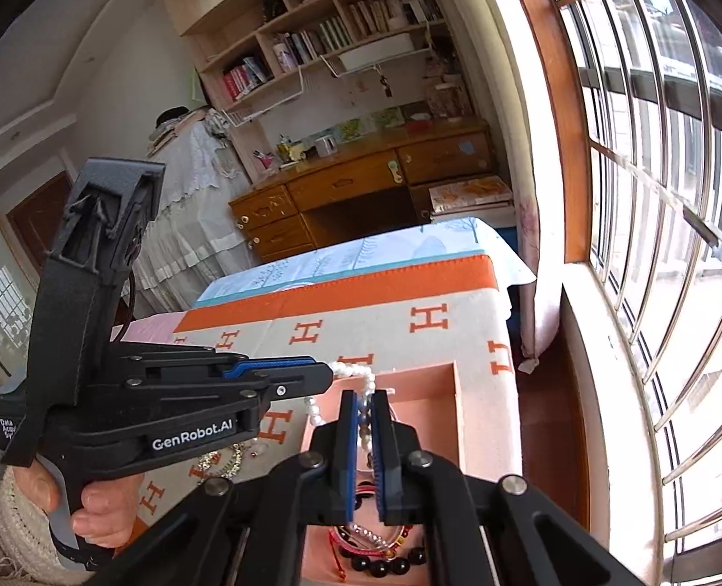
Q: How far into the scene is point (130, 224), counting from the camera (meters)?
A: 0.081 meters
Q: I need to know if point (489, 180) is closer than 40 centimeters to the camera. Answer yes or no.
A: No
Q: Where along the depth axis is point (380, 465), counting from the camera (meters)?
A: 0.073 meters
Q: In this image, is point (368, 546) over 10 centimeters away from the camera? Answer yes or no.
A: Yes
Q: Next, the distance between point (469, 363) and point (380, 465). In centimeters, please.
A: 24.0 centimeters
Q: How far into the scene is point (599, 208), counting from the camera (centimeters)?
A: 66.2 centimeters
